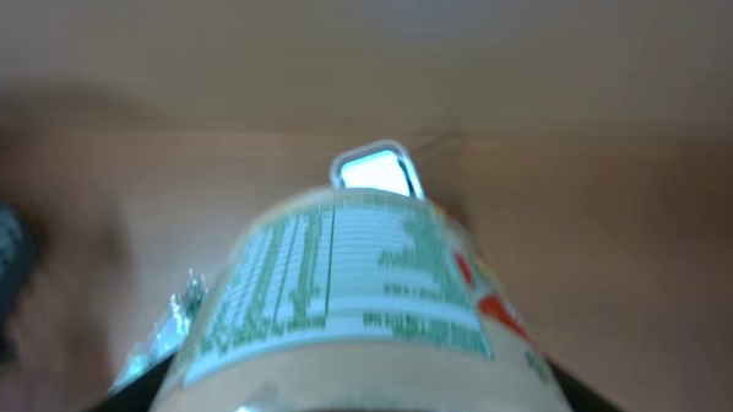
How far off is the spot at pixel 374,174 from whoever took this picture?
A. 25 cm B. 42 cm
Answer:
B. 42 cm
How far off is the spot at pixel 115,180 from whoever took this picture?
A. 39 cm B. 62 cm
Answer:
B. 62 cm
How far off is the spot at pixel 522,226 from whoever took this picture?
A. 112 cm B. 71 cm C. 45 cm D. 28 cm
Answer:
C. 45 cm
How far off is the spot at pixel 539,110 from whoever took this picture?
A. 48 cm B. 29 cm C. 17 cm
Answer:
A. 48 cm
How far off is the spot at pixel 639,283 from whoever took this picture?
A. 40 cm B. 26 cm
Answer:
A. 40 cm
